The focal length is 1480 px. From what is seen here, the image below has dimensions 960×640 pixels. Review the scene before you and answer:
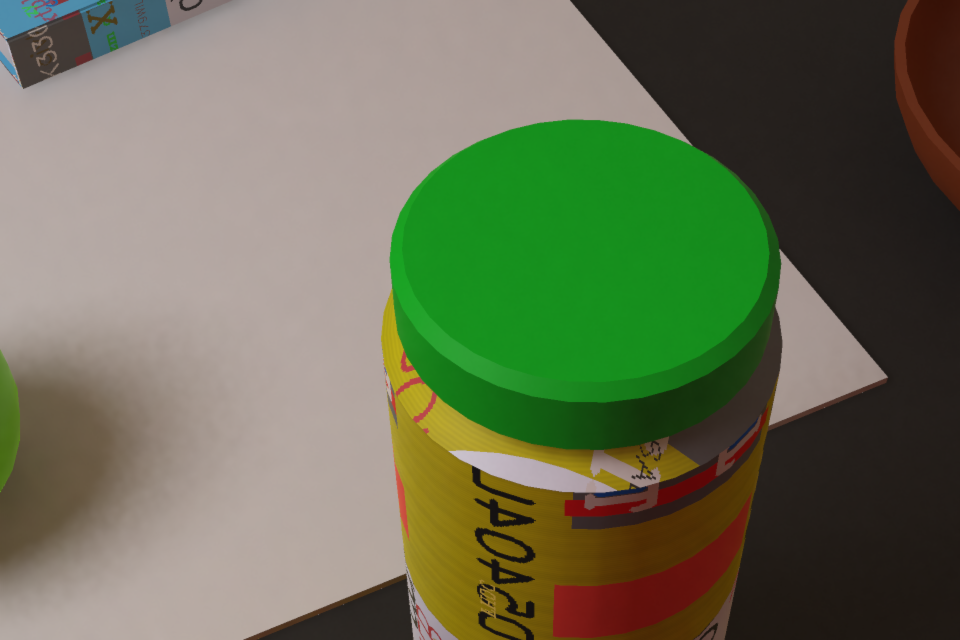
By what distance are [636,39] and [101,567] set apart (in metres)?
0.252

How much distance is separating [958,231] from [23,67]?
11.69 inches

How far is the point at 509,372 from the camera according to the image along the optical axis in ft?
0.676

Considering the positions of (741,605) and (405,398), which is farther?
(741,605)

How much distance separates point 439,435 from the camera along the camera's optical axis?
8.76 inches

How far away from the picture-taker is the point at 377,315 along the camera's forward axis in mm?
416

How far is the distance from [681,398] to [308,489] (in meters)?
0.187

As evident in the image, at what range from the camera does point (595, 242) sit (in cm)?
22.2

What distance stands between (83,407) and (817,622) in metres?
0.197

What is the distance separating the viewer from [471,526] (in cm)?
23.2

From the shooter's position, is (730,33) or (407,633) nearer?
(407,633)

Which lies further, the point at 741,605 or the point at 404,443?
the point at 741,605

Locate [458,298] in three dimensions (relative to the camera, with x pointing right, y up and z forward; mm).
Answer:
(-3, 3, 215)

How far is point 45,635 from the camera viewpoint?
35.1 cm

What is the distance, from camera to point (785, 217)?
1.449 ft

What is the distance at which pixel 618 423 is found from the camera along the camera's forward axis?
208mm

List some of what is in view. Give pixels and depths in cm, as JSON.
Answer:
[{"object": "jar", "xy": [579, 385], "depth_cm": 20.4}]

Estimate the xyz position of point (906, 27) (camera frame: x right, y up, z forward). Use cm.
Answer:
(12.3, 8.5, 42.8)
